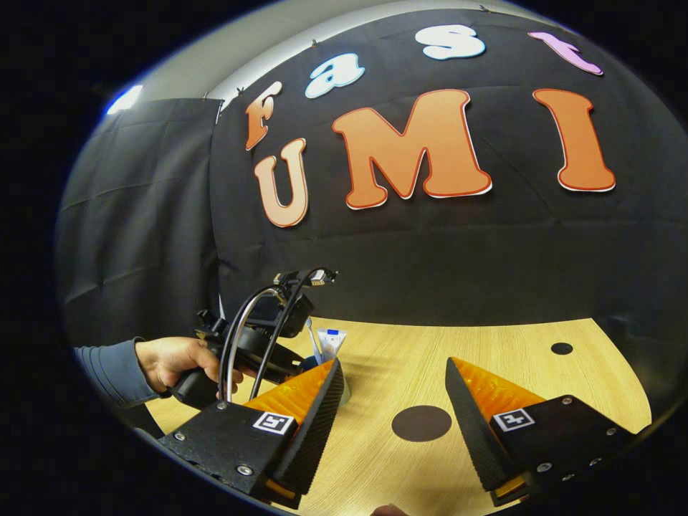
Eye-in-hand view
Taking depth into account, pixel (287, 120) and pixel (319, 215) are 44.1 centimeters apart.
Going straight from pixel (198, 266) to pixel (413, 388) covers 105.4 centimeters.
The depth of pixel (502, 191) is 37.5 centimeters.
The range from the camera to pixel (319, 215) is 69.4 centimeters.
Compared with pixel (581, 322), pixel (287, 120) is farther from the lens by 35.6 centimeters.
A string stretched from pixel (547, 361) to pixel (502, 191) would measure 42.7 centimeters.
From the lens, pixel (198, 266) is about 95.6 centimeters away.
